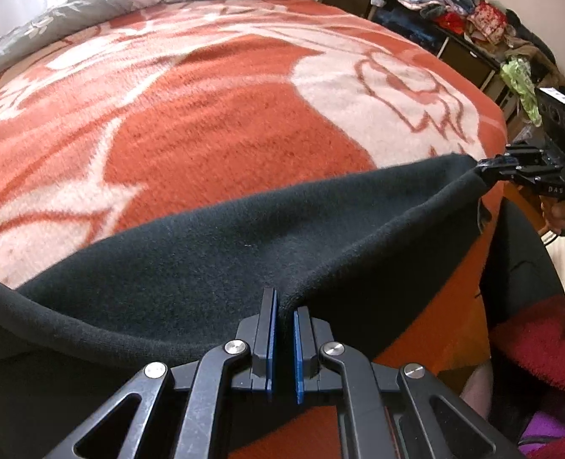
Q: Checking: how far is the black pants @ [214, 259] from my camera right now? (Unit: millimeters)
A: 154
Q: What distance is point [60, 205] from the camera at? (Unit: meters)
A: 0.202
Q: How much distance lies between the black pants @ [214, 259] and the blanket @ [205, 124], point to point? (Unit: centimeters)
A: 20.3
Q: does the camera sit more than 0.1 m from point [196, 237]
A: Yes
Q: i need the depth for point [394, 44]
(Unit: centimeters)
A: 64.0
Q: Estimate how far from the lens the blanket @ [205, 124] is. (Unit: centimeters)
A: 28.6
